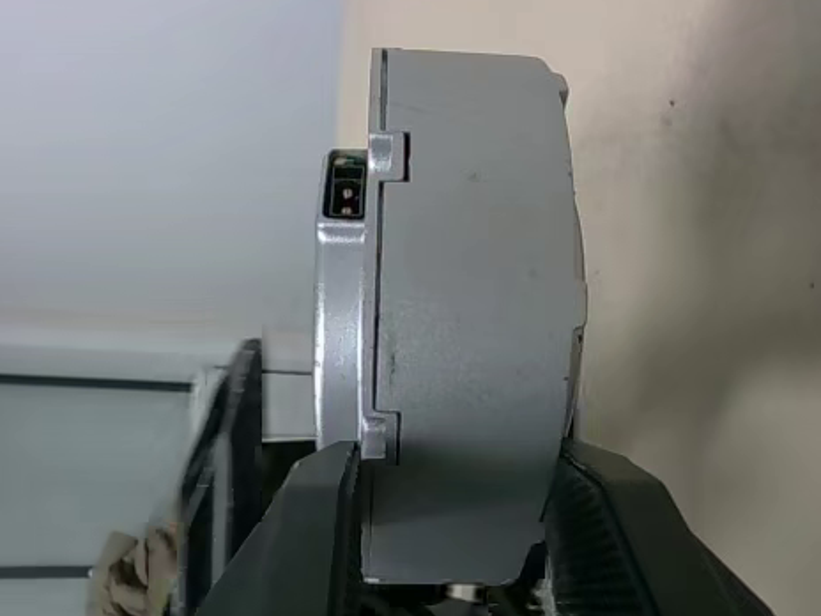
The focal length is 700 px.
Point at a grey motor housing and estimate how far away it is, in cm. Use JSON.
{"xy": [452, 292], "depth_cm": 8.7}
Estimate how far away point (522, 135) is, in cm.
9.5
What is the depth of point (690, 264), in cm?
18.4
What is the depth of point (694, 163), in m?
0.18
